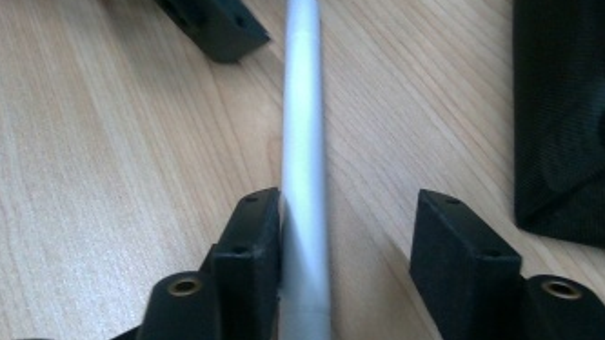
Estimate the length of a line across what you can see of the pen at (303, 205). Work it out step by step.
Real span: about 1.1 cm
Opposite edges: (282, 205), (326, 205)
Apparent span = 326 - 282 = 44 px
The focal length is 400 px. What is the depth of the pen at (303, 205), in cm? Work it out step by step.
Depth = focal length * real span / apparent span = 400 * 1.1 / 44 = 10.0 cm
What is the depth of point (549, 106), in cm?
10.3
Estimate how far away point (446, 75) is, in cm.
14.3
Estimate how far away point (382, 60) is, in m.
0.145
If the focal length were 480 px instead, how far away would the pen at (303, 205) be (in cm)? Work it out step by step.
Depth = focal length * real span / apparent span = 480 * 1.1 / 44 = 12.0 cm
